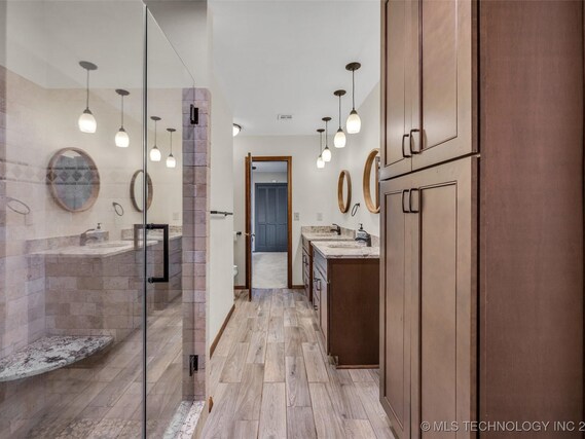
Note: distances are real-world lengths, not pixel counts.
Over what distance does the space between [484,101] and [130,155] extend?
60.7 inches

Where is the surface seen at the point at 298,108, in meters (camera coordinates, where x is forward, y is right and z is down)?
(3.63, 0.07, -1.36)

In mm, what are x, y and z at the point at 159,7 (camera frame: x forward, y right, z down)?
(1744, -800, -1271)

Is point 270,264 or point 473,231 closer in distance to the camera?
point 473,231

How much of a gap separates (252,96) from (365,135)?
53.5 inches

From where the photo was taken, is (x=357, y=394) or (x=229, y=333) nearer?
(x=357, y=394)

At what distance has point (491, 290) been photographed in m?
0.88

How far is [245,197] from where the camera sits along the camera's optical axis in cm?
464

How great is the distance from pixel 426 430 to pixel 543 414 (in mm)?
407

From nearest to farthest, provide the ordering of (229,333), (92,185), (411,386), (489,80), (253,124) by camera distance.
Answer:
1. (489,80)
2. (411,386)
3. (92,185)
4. (229,333)
5. (253,124)

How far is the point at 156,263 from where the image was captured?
1549 millimetres

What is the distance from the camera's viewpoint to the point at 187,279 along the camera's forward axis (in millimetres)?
1725

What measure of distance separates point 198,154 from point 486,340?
1588 millimetres

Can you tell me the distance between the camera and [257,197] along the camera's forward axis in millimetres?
9411

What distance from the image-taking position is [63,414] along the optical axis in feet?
4.44

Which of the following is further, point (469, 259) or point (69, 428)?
point (69, 428)

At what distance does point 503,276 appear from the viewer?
882 mm

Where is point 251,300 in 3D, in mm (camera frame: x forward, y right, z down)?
(4075, -577, 1125)

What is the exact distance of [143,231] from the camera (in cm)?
149

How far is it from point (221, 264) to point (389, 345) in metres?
1.88

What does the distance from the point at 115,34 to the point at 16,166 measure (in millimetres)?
871

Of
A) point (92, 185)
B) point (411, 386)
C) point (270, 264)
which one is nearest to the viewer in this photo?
point (411, 386)

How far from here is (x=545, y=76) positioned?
893 mm
